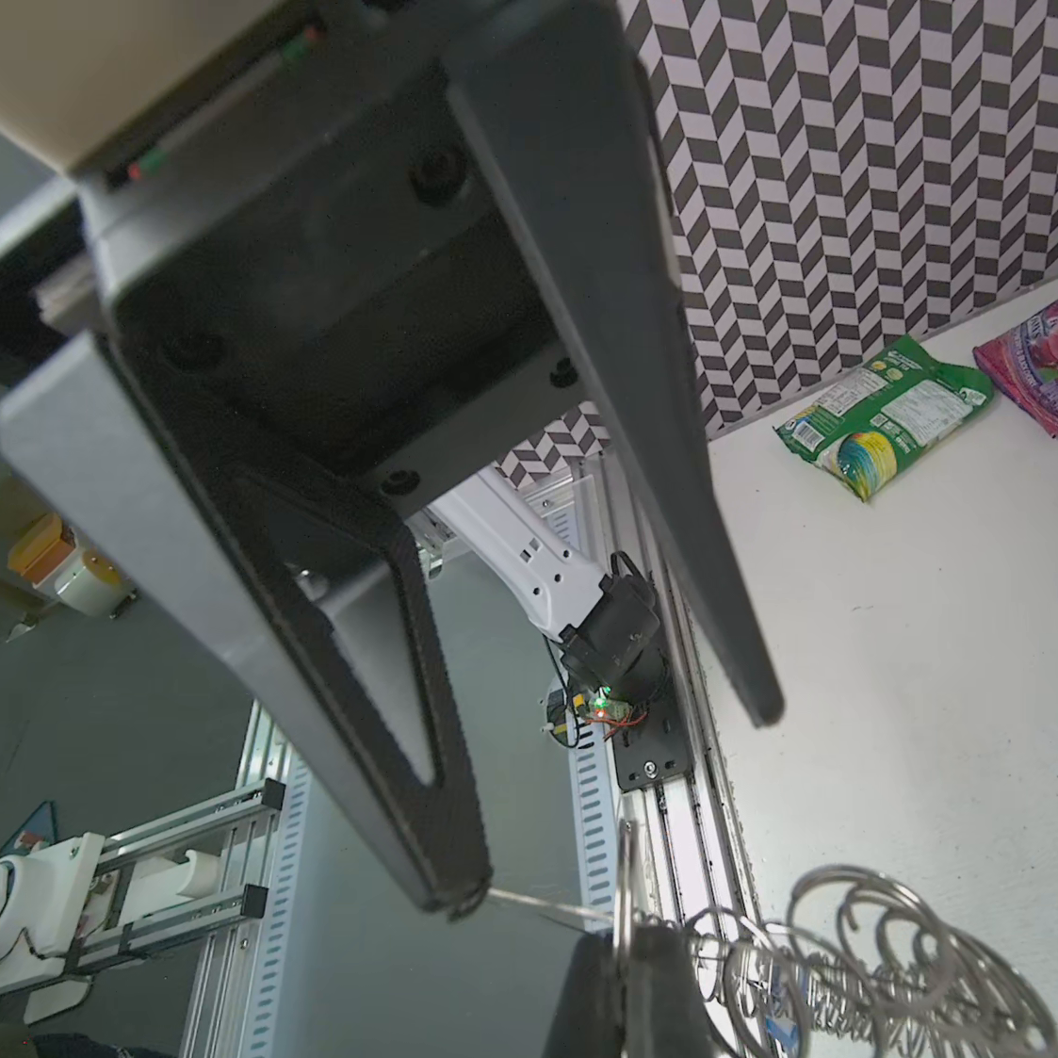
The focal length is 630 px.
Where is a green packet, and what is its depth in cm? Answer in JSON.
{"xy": [907, 398], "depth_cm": 60.8}
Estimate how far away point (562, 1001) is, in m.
0.077
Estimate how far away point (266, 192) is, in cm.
7.8
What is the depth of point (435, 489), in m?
0.133
